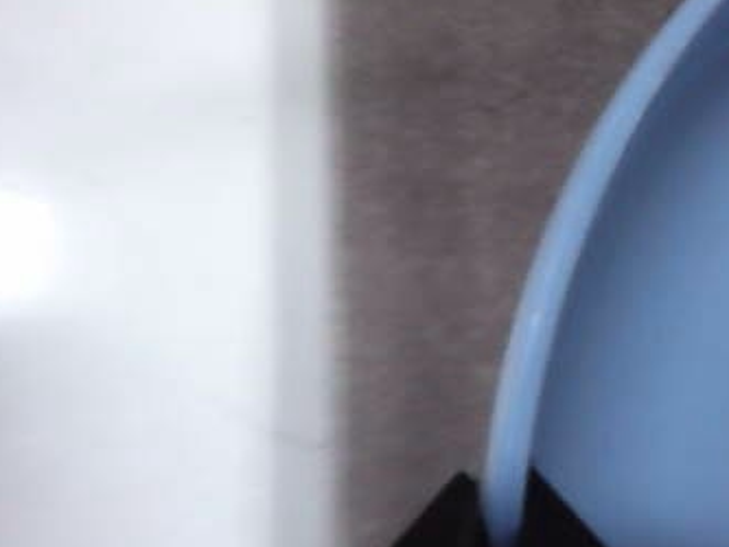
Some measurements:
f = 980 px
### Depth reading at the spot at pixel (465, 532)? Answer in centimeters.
10.3

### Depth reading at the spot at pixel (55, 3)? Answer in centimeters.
23.2

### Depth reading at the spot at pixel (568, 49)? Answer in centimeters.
23.9

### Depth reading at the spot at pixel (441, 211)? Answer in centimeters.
23.0

